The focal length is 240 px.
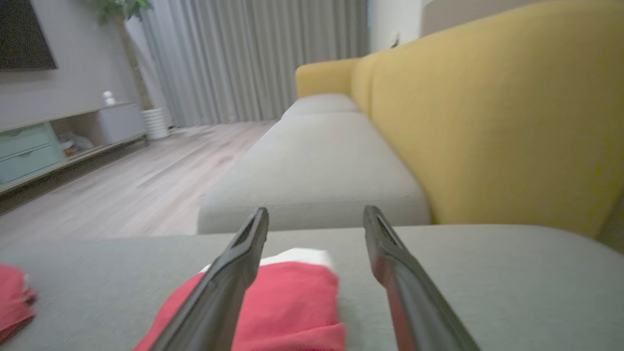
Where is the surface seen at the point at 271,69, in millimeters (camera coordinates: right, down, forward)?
(-553, -1683, 3199)

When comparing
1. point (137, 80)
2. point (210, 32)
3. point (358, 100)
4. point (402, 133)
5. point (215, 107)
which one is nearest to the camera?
point (402, 133)

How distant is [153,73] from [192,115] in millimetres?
692

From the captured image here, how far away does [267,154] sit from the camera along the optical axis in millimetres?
767

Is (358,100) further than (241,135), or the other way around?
(241,135)

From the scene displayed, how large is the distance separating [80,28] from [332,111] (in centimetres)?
269.1

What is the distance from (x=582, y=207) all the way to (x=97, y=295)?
30.64 inches

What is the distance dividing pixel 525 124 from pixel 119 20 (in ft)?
12.026

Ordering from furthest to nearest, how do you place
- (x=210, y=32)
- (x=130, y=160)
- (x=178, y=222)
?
(x=210, y=32) > (x=130, y=160) > (x=178, y=222)

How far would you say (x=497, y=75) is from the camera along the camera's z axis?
14.77 inches

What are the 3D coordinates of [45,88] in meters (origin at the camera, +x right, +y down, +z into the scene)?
(-2.242, -0.892, 1.885)

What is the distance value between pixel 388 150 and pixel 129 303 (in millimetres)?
717

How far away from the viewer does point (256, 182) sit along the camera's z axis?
60.3 cm

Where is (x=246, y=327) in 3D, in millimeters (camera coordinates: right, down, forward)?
(-47, 94, 170)

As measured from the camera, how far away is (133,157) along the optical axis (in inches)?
90.46

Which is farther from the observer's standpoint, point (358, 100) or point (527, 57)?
point (358, 100)

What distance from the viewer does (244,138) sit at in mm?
2567

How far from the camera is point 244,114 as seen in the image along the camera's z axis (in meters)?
3.463

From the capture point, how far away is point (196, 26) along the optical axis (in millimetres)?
2993

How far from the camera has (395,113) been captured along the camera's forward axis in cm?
90.8

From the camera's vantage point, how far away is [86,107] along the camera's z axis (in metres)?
2.248

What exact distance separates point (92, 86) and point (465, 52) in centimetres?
321.0

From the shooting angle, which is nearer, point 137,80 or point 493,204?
point 493,204
